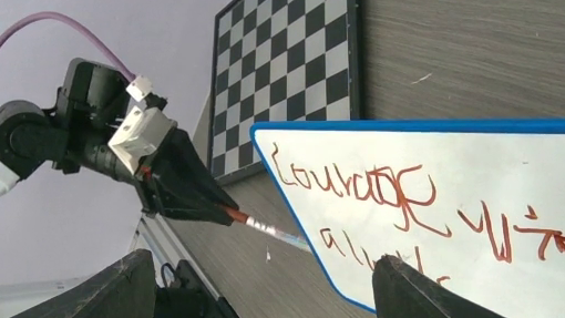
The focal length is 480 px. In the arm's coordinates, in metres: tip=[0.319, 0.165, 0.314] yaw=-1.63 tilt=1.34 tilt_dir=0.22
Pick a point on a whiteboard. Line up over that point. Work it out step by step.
Whiteboard: at (519, 206)
Going straight down, the gripper lands at: (535, 310)
Gap right in the image ≈ 0.022 m (as if seen from straight overhead; perspective puts the point's pixel left of the landing spot)
Gap up in the image ≈ 0.046 m
Image right, in the arm's axes = (cos(yaw), sin(yaw)) = (cos(-1.63), sin(-1.63)) = (-0.059, -0.998)
Image up, in the arm's axes = (-sin(yaw), cos(yaw)) = (0.998, -0.059)
Move = gap right × image right + gap up × image up = 0.022 × (-0.059, -0.998) + 0.046 × (0.998, -0.059) = (0.045, -0.025) m
New position = tip + move = (0.319, 0.165) + (0.045, -0.025) = (0.364, 0.140) m
Distance to move = √(0.045² + (-0.025)²) = 0.051 m
Lined up already (within 0.02 m)? 0.051 ≥ 0.02, so no
